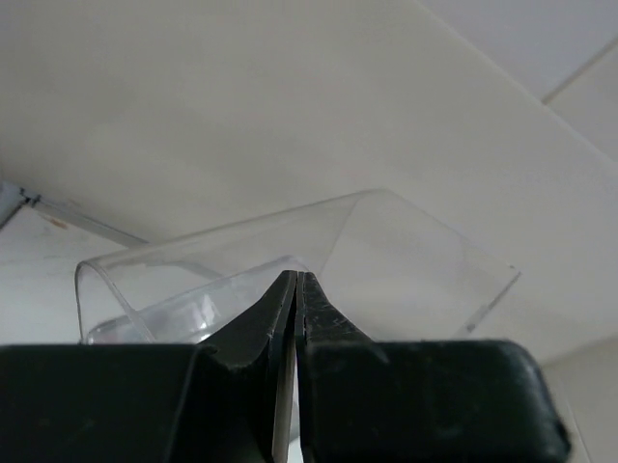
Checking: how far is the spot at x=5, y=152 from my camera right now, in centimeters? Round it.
roughly 57 cm
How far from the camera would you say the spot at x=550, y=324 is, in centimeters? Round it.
roughly 79 cm
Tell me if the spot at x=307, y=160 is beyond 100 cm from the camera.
no
